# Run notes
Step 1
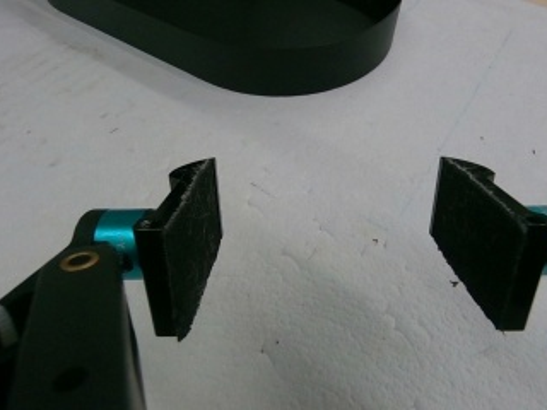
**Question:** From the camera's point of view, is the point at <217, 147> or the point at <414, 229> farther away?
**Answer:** The point at <217, 147>.

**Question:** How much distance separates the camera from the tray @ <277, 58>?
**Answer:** Around 19.2 cm.

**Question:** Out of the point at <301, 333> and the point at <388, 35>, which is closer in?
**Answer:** The point at <301, 333>.

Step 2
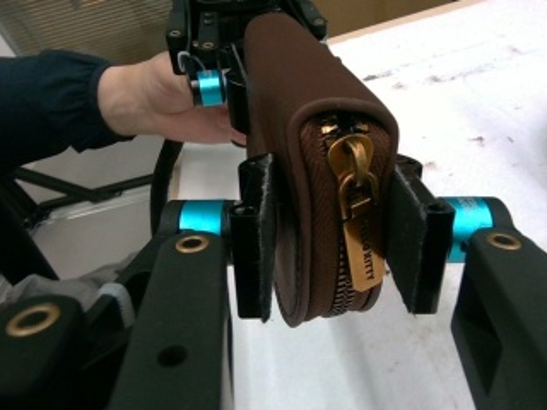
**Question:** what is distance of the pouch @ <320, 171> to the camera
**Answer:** Around 9.4 cm.

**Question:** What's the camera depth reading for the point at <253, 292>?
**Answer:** Around 8.5 cm.

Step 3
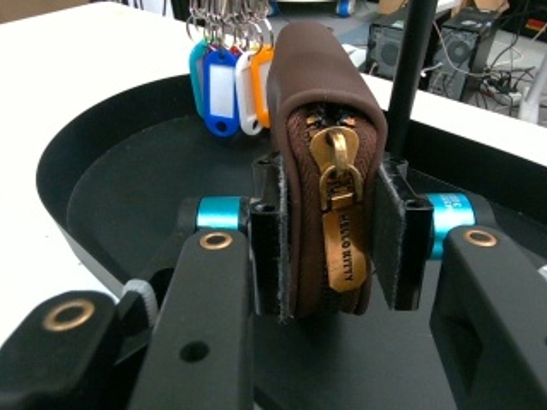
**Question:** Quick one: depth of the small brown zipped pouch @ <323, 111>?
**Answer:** Around 9.6 cm.

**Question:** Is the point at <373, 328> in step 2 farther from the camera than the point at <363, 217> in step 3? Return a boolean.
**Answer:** True

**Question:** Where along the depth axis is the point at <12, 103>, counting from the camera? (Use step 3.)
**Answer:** Around 29.1 cm.

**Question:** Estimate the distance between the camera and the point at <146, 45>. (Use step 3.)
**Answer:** Around 37.7 cm.

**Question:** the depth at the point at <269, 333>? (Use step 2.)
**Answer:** Around 21.3 cm.

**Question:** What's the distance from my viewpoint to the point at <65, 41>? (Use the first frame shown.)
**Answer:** Around 25.5 cm.

